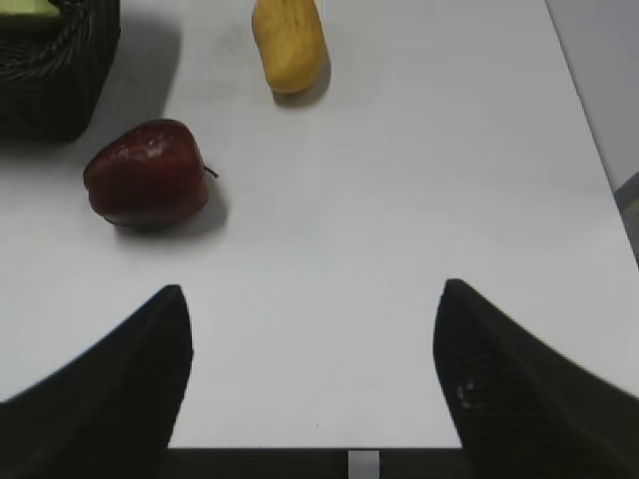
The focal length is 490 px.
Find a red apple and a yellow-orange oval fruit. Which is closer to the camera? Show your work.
Red apple: pixel (148, 173), depth ≈ 30.8 cm
Yellow-orange oval fruit: pixel (289, 43), depth ≈ 39.0 cm
Comparison: 30.8 < 39.0
Answer: red apple
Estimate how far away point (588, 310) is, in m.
0.337
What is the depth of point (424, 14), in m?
0.482
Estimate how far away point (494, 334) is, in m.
0.093
